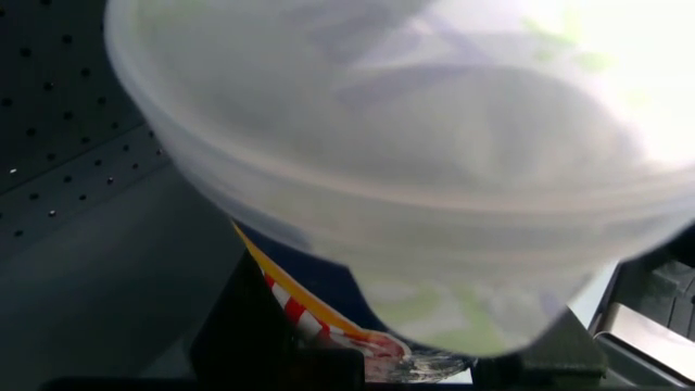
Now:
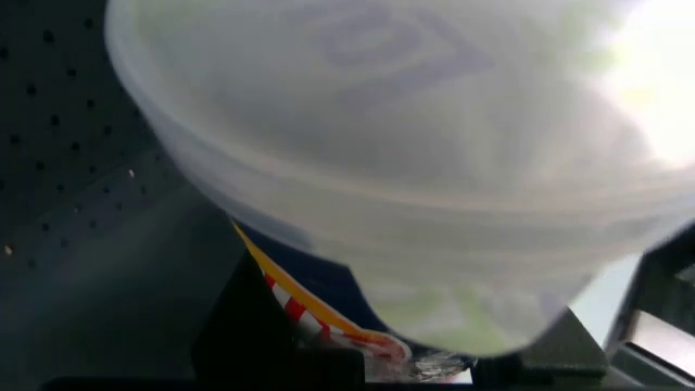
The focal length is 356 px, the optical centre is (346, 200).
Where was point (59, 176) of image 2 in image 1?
[49, 145]
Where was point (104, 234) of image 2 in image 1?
[93, 208]
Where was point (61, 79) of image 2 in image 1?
[56, 45]
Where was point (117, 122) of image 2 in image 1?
[111, 94]
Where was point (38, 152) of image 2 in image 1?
[29, 118]
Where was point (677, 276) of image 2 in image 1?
[655, 271]
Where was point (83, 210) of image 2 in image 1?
[72, 182]
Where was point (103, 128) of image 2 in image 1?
[97, 99]
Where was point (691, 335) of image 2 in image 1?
[666, 326]
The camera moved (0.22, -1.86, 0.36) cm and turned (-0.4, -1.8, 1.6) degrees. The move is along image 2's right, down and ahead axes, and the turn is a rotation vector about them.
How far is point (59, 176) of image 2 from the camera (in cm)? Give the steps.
Same point in image 1: (49, 145)
Lens distortion: small
With the camera's turn undone = (49, 145) rotated by (0.4, 1.8, -1.6) degrees = (66, 152)
Parallax in y = 152 - 176 = -24 px
Pixels from centre = 152 - 200 = -48 px
Depth = (focal length * move down - pixels from centre * move ahead) / parallax = (356 * (-1.86) - (-48) * 0.36) / (-24) = (-662.16 - (-17.28)) / (-24) = -644.88 / (-24) = 26.9 cm
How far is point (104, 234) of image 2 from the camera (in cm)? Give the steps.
Same point in image 1: (93, 208)
Lens distortion: small
With the camera's turn undone = (93, 208) rotated by (0.4, 1.8, -1.6) degrees = (110, 212)
Parallax in y = 212 - 234 = -22 px
Pixels from centre = 212 - 200 = 12 px
Depth = (focal length * move down - pixels from centre * move ahead) / parallax = (356 * (-1.86) - 12 * 0.36) / (-22) = (-662.16 - 4.32) / (-22) = -666.48 / (-22) = 30.3 cm
